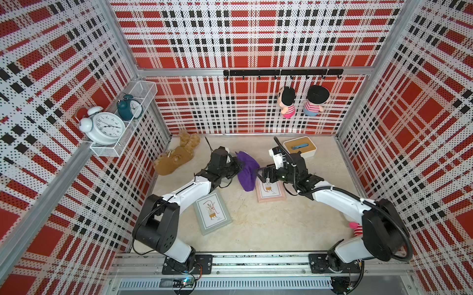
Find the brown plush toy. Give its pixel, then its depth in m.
(167, 162), 0.981 m
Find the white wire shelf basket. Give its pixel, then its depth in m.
(144, 92), 0.921 m
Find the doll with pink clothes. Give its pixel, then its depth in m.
(286, 98), 0.993 m
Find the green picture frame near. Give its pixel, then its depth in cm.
(212, 216), 87.4 cm
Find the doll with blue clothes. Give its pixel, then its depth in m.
(318, 95), 0.940 m
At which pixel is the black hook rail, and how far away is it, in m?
(339, 72), 0.900 m
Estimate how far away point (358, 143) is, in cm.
108.3
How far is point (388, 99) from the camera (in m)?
0.84
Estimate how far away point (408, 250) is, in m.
0.40
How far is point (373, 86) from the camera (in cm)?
94.9
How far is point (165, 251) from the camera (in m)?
0.46
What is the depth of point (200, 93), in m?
1.04
